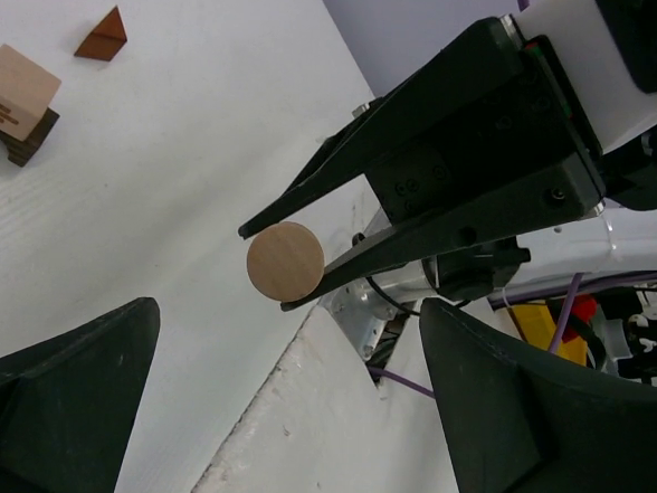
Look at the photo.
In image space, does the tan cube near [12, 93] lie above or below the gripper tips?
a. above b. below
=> a
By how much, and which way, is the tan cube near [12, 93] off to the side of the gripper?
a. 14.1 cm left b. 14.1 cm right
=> a
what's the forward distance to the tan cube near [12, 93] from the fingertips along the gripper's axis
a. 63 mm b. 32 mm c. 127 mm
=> c
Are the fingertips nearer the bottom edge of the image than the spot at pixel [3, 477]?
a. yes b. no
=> b
